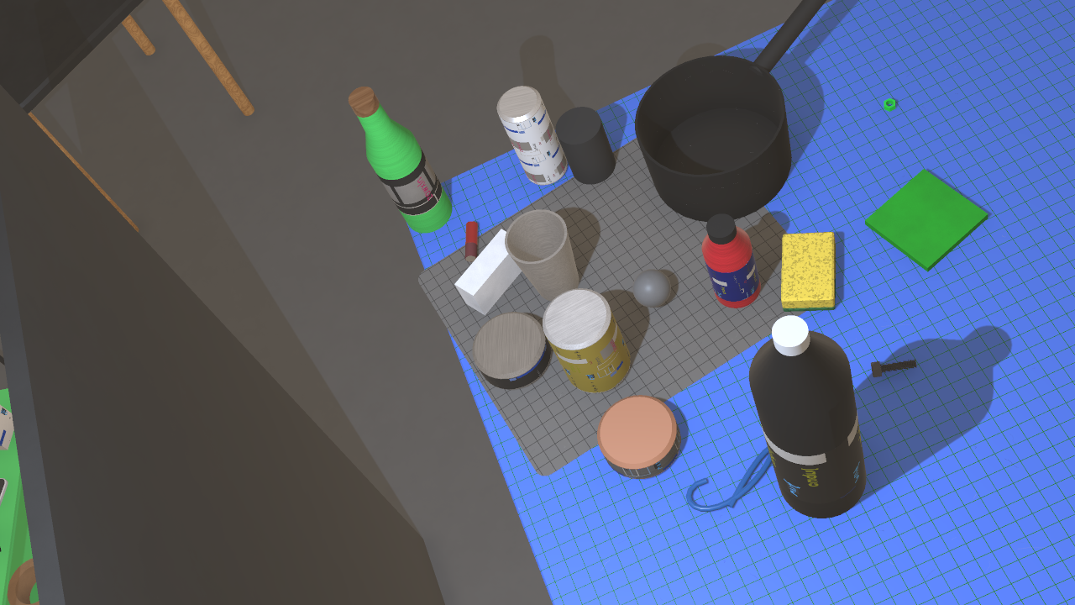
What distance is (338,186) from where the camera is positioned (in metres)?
2.938

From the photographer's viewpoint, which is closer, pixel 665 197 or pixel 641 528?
pixel 641 528

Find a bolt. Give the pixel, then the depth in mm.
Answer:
(892, 366), 1414 mm

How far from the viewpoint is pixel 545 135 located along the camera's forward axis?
5.217 feet

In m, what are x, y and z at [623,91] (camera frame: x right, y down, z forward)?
(0.181, -0.444, 2.864)

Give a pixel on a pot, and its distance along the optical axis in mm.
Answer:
[721,129], 1631 mm

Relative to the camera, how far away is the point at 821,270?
1.474 metres

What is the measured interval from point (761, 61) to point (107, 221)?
2.483 feet

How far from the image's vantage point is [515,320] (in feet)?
5.034

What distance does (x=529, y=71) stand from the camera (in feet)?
9.714

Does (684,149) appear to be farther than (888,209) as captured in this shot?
Yes

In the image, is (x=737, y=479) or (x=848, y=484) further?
(x=737, y=479)

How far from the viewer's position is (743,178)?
4.934 feet

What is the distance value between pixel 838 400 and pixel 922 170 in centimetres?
45.8

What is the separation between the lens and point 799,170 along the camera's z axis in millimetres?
1578

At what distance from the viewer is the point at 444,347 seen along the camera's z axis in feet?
8.723

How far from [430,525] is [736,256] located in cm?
120.7

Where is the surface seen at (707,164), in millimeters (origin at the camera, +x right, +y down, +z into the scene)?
(201, -163, 1611)

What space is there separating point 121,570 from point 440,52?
207.9 cm
